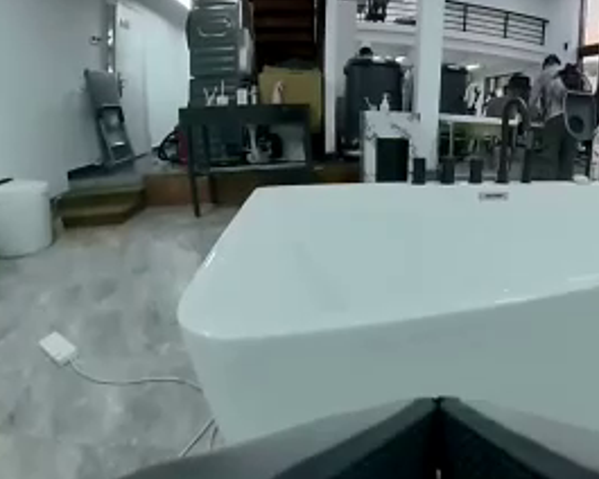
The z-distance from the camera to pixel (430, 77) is 2.758 meters.
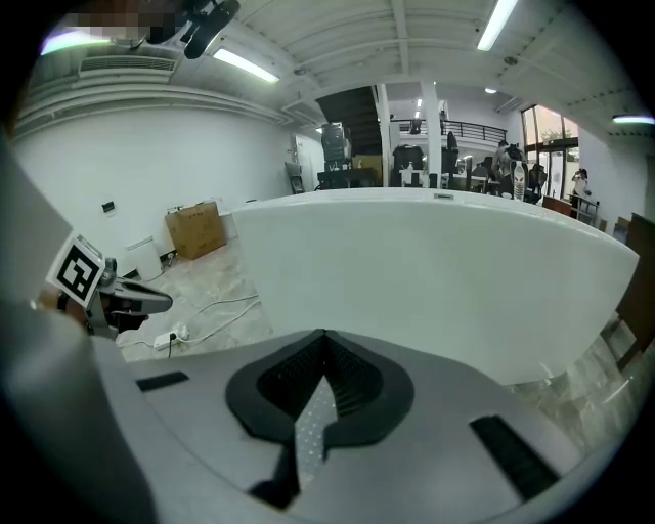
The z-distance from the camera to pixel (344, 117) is 3.037 meters.
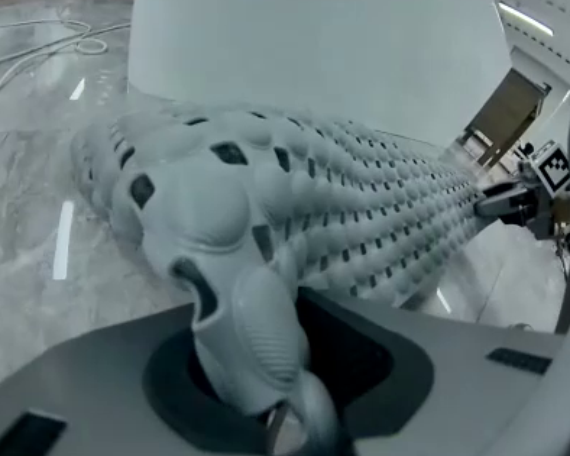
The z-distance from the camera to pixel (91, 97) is 0.221 meters.
